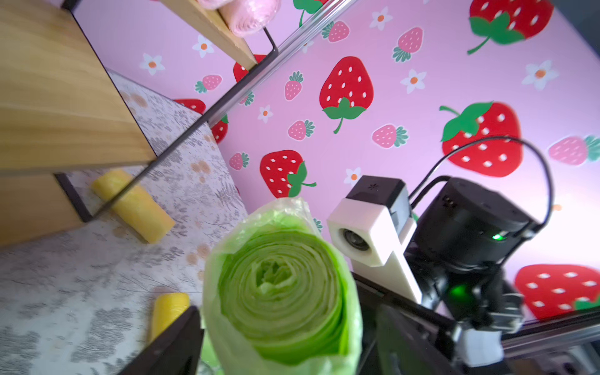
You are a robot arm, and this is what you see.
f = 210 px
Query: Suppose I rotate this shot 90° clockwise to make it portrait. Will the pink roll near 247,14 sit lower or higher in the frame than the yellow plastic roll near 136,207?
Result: lower
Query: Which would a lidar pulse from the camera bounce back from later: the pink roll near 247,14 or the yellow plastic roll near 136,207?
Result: the yellow plastic roll
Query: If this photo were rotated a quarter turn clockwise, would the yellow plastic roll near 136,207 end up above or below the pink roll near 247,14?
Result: above
